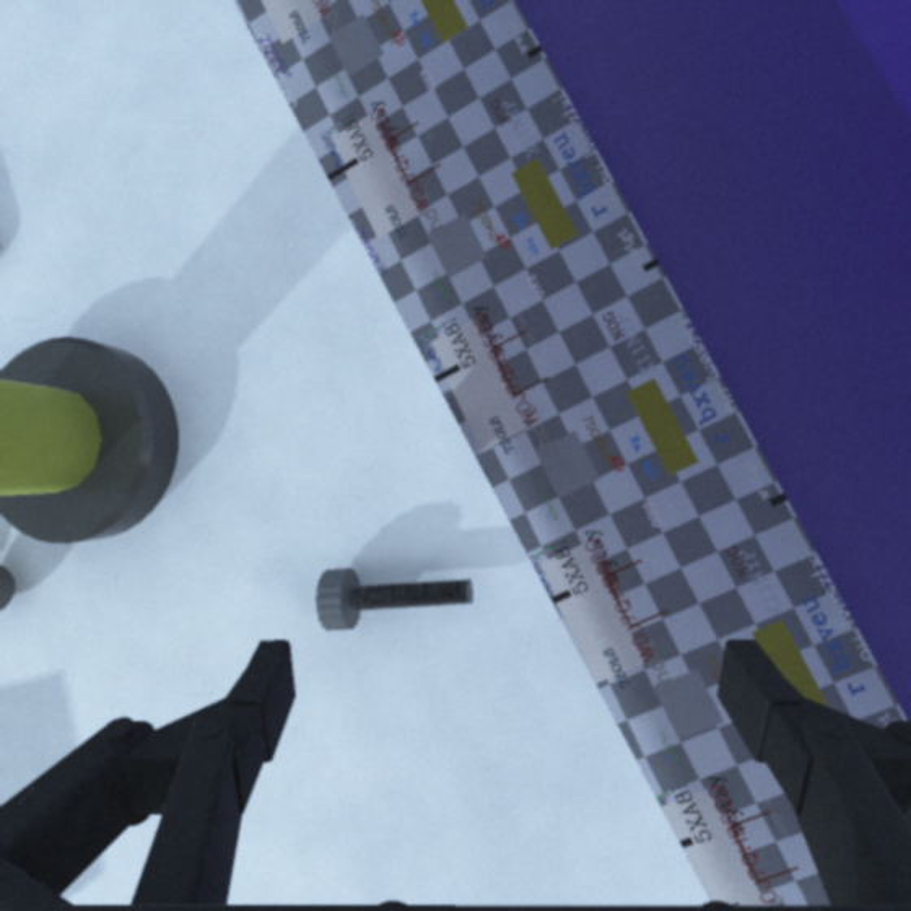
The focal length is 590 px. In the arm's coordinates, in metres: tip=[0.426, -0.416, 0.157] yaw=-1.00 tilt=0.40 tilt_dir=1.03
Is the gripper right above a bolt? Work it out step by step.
Bolt: at (350, 597)
Where the gripper would land: (536, 575)
Error right in the picture ~ -0.071 m
Error up in the picture ~ -0.007 m
Picture right, in the arm's axes = (cos(yaw), sin(yaw)) = (cos(-1.00), sin(-1.00)) = (0.540, -0.841)
Picture up, in the arm's axes = (-sin(yaw), cos(yaw)) = (0.841, 0.540)
Move = error right * picture right + error up * picture up = -0.071 * (0.540, -0.841) + (-0.007) * (0.841, 0.540) = (-0.044, 0.056) m
Target = tip + move = (0.426, -0.416) + (-0.044, 0.056) = (0.382, -0.360) m
Distance to move = sqrt((-0.044)**2 + 0.056**2) = 0.071 m
Lined up (within 0.02 m)? 0.071 >= 0.02, so no
